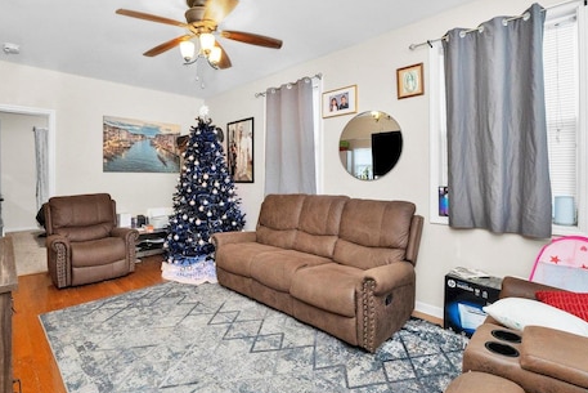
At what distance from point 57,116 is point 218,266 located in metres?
2.98

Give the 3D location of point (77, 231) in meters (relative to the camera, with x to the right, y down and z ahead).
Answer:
(-2.66, 0.42, 3.89)

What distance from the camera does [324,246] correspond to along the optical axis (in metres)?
3.27

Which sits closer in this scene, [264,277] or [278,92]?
[264,277]

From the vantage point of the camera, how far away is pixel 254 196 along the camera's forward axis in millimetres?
4771

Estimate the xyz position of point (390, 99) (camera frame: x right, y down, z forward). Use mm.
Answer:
(918, -937, 3223)

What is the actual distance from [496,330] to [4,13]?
411 centimetres

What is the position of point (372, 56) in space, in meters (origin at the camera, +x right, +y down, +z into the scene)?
(0.77, -1.41, 3.33)

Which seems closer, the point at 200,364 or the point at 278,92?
the point at 200,364

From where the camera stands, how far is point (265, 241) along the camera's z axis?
3.77 meters

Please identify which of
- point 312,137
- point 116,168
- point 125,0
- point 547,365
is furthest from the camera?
point 116,168

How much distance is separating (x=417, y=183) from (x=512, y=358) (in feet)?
6.36

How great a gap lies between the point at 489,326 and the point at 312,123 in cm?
275

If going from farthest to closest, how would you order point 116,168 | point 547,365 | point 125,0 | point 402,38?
point 116,168 → point 402,38 → point 125,0 → point 547,365

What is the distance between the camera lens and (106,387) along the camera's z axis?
187 centimetres

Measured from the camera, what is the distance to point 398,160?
3185 millimetres

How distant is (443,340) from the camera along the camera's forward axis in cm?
250

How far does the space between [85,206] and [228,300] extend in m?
2.31

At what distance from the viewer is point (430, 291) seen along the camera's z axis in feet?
9.96

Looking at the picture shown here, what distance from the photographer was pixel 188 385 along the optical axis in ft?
6.28

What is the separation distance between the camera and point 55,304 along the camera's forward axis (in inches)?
118

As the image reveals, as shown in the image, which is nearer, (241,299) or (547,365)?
(547,365)

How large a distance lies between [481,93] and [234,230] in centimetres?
322
